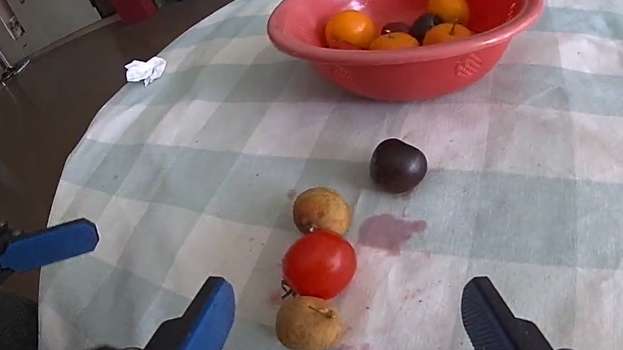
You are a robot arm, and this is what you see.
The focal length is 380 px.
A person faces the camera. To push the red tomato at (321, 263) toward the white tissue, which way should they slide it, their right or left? right
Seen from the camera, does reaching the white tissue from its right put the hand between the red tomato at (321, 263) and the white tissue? yes
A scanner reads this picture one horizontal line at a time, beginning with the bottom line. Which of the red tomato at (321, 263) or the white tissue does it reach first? the red tomato
